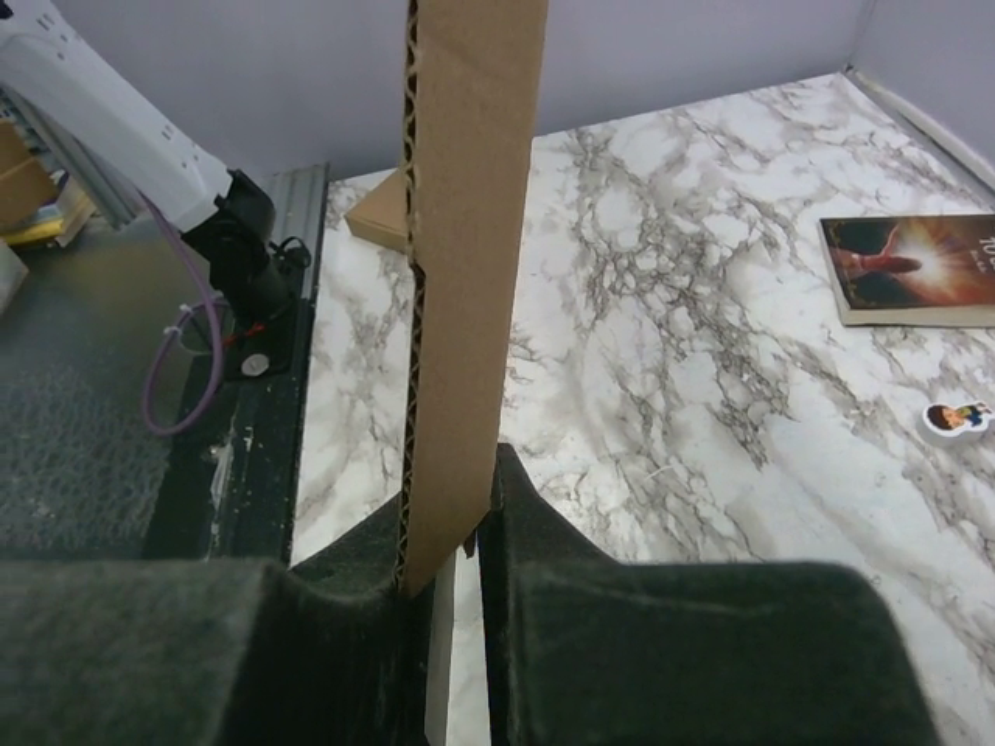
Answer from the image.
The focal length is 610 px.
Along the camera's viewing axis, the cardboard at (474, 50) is 6.5 cm out.
